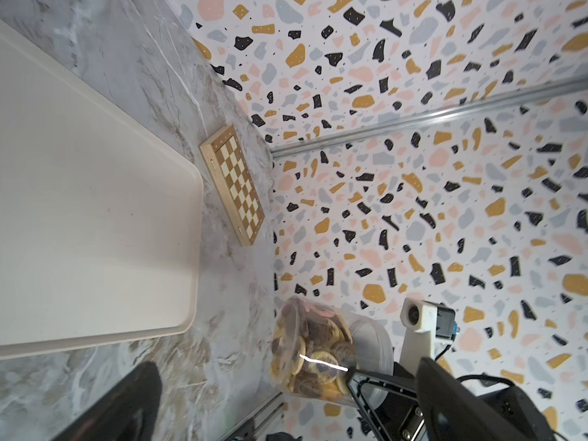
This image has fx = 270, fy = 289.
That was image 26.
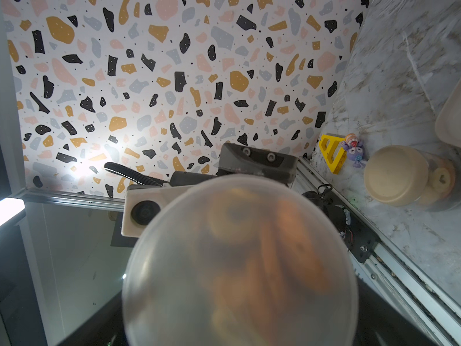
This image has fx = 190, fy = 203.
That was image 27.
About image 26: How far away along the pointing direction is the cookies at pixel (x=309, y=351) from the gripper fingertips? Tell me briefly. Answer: 100 mm from the fingertips.
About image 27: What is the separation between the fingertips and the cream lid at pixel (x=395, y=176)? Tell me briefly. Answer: Roughly 276 mm.
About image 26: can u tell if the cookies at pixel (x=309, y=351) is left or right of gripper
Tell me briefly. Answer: Right, that's it.
